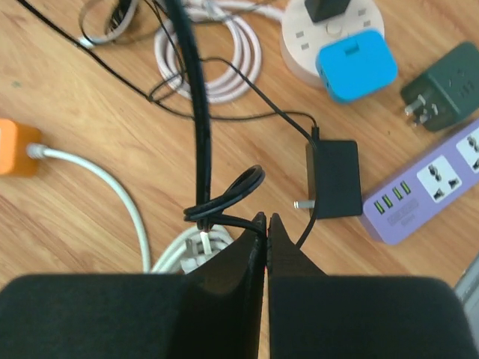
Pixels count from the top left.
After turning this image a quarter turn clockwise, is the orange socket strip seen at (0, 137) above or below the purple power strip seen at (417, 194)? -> above
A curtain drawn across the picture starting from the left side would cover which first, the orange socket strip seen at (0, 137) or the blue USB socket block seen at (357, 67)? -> the orange socket strip
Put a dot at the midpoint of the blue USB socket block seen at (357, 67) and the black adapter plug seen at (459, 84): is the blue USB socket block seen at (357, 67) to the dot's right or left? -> left
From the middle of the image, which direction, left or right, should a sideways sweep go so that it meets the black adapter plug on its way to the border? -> right
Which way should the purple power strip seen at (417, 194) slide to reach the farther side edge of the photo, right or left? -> left
